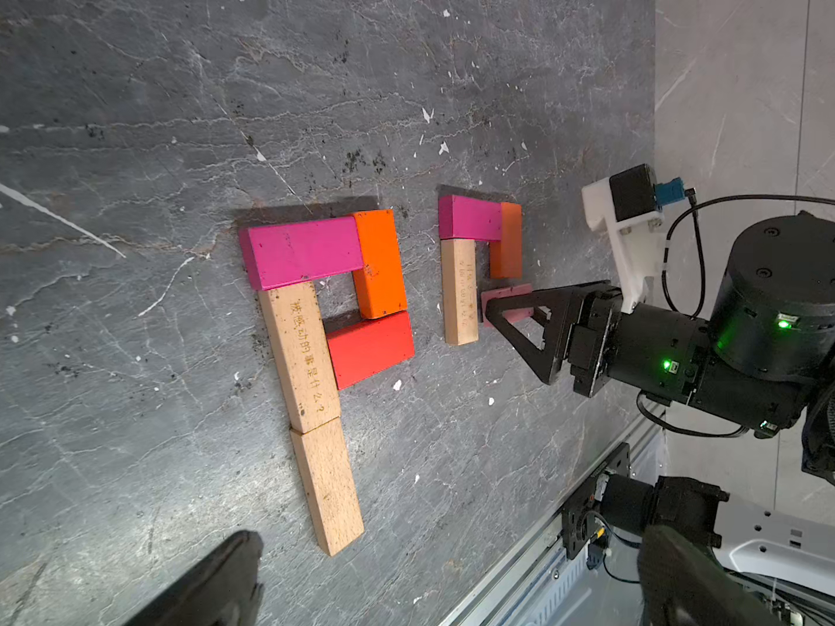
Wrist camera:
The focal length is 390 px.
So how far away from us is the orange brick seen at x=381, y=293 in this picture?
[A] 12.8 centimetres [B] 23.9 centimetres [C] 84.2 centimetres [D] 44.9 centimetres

[B]

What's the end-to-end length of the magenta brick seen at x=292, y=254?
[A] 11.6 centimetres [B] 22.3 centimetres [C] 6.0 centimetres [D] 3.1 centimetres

[C]

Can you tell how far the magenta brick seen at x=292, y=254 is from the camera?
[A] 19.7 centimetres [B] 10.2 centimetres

[A]

